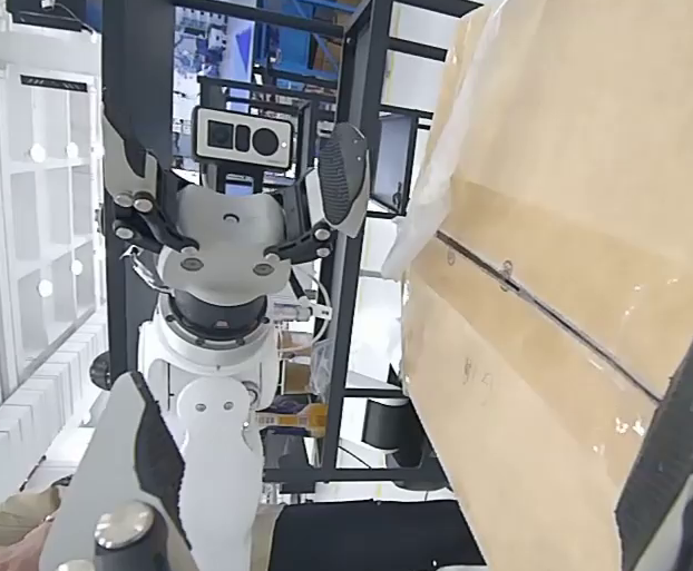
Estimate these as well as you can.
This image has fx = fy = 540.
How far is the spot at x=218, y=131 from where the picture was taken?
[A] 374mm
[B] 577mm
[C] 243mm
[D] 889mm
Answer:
A
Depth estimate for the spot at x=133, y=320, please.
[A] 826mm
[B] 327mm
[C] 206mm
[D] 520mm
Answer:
A
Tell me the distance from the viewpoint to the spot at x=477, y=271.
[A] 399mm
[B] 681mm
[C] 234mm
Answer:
C
